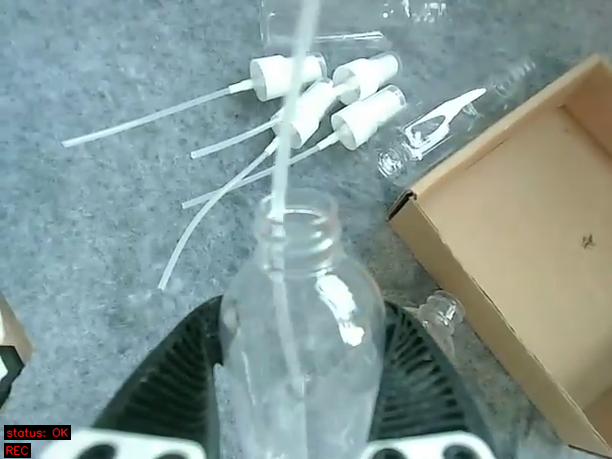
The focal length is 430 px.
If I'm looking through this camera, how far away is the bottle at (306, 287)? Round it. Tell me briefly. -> Depth: 0.11 metres.
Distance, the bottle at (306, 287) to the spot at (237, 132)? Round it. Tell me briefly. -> Around 0.16 metres.
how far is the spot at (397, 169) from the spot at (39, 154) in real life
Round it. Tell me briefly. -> Roughly 0.19 metres in a straight line.
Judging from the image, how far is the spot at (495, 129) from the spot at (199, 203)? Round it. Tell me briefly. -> roughly 0.16 metres
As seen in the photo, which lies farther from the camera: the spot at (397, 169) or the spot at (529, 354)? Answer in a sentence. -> My answer is the spot at (397, 169).
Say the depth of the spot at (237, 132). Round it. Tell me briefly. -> 0.25 metres.
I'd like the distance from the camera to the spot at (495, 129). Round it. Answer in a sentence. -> It's 0.22 metres away.
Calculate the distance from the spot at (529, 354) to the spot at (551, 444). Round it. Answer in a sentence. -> I get 0.06 metres.
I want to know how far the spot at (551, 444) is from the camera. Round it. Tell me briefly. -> Estimated at 0.22 metres.
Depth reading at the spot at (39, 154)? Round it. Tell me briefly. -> Looks like 0.23 metres.
